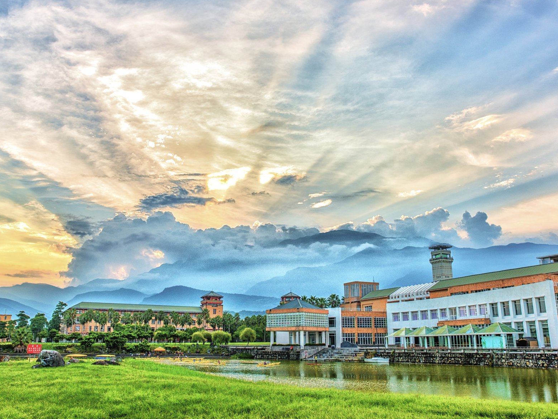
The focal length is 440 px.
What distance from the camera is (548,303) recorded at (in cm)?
5284

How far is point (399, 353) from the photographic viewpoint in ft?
197

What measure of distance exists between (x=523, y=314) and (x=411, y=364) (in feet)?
54.8

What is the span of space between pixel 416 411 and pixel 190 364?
147 ft

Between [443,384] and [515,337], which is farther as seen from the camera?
[515,337]

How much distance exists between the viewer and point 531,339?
180 ft

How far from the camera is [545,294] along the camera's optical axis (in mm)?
53400

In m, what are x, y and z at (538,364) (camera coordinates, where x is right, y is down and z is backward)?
(26.19, 15.66, -43.75)

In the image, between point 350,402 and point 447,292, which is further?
point 447,292

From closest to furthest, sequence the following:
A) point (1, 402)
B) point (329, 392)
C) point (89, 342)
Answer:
point (1, 402) → point (329, 392) → point (89, 342)

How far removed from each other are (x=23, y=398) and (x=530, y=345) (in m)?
56.4

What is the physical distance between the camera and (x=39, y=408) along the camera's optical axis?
14.1 metres

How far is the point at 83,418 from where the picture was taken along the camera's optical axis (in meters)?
13.0

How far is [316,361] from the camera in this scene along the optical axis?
63.5m

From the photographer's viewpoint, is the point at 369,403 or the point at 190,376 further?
the point at 190,376

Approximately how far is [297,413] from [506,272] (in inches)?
2434

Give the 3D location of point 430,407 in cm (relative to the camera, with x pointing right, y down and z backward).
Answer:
(500, 652, -1439)

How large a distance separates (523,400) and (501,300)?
44.9 metres

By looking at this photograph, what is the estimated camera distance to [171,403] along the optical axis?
600 inches

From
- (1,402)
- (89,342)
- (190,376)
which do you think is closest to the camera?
(1,402)

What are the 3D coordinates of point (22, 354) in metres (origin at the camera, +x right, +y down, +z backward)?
(-32.81, 18.59, -57.14)

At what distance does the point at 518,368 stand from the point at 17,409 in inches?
1766

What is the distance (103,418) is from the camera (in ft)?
43.1
